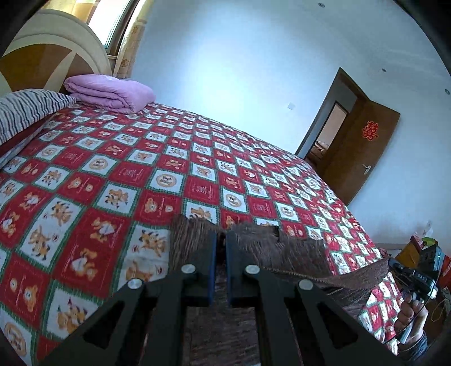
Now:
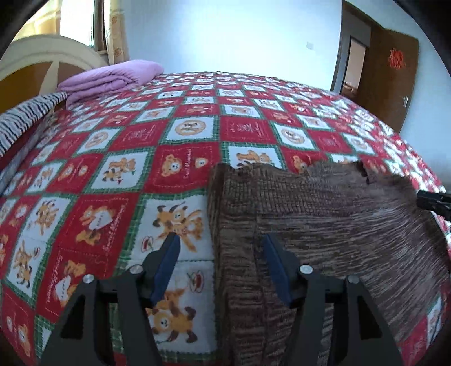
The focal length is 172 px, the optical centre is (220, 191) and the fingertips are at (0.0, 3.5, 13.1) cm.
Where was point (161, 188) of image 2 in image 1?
[144, 219]
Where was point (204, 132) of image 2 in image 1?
[174, 187]
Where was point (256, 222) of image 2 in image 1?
[192, 251]
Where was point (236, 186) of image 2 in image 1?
[186, 229]
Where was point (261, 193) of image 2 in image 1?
[198, 236]
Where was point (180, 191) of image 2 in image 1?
[154, 224]
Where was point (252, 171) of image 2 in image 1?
[197, 222]
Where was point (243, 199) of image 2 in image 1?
[188, 237]
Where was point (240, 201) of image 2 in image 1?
[187, 238]
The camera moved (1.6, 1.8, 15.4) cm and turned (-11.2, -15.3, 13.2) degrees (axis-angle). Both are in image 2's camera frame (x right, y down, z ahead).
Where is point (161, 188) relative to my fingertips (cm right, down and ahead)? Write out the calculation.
Match in image 1: (144, 219)
Lens distortion: too large to triangulate
Depth by eye ≈ 18.8 cm
Right of the camera ≈ -6.7 cm
Down from the camera ≈ -0.3 cm
Offset = (right, down, depth) - fingertips = (-6.7, -0.3, 18.8) - (0.0, 3.5, 13.1) = (-6.7, -3.8, 5.7) cm
Between the fingers? no
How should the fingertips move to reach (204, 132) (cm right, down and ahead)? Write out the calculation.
Match in image 1: (174, 187)
Lens distortion: too large to triangulate
Depth by eye ≈ 27.0 cm
Right of the camera ≈ -2.6 cm
Down from the camera ≈ -9.6 cm
Offset = (right, down, depth) - fingertips = (-2.6, -9.6, 27.0) - (0.0, 3.5, 13.1) = (-2.6, -13.1, 13.9) cm
Between the fingers? no
